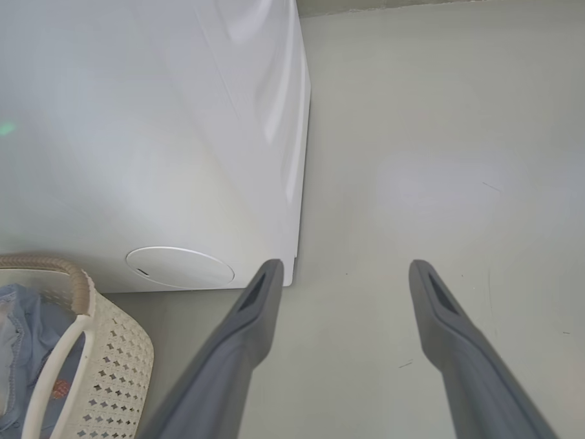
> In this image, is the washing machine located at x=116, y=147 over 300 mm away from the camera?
no
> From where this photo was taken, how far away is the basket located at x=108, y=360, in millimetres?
295 mm
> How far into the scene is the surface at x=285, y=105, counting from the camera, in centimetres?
36 cm
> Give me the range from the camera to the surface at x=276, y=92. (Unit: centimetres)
34 cm
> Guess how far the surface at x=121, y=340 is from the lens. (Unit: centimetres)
32 cm
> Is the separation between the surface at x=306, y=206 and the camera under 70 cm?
yes
